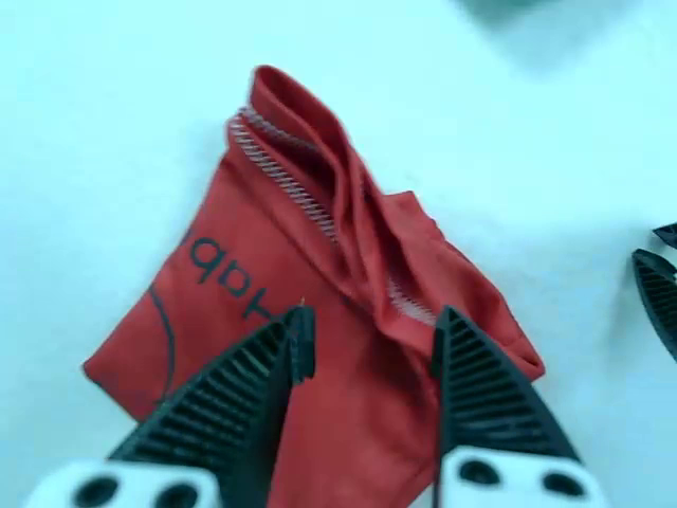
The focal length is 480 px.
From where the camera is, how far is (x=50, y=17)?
8.51 inches

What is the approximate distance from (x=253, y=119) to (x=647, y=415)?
211 millimetres

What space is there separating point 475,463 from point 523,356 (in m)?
0.136

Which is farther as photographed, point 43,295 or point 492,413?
point 43,295

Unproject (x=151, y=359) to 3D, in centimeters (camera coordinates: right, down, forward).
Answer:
(-8.1, 4.5, 20.8)

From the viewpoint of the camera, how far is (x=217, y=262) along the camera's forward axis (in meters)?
0.203

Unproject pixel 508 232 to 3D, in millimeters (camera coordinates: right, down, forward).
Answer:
(74, -10, 207)

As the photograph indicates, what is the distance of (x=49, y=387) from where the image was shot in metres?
0.231

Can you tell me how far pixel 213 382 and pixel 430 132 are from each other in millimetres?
149

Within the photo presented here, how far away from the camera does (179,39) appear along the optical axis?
21.2 cm

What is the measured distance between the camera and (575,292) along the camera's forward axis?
0.207 meters

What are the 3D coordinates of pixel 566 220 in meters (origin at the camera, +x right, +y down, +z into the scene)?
(0.097, -0.014, 0.205)

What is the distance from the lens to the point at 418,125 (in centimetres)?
20.6

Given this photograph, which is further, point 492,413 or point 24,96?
point 24,96

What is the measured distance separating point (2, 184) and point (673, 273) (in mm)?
302

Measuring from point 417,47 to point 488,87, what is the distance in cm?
3.4

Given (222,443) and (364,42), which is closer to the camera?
(222,443)

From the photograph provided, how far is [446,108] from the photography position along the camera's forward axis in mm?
205

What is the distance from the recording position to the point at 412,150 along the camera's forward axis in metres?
0.207

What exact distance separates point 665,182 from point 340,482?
18.7 cm

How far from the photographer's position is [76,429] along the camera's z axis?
0.231 meters
